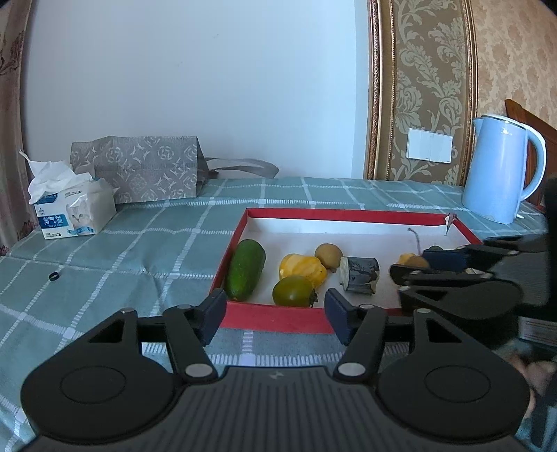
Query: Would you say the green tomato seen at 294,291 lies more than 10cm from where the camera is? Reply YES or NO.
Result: YES.
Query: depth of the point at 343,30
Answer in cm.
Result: Approx. 58.1cm.
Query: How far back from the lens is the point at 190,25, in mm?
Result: Approx. 553mm.
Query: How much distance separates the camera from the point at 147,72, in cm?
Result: Approx. 60.4cm.
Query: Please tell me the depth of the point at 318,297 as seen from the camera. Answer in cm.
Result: Approx. 24.1cm.
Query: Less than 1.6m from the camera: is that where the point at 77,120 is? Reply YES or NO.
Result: YES.
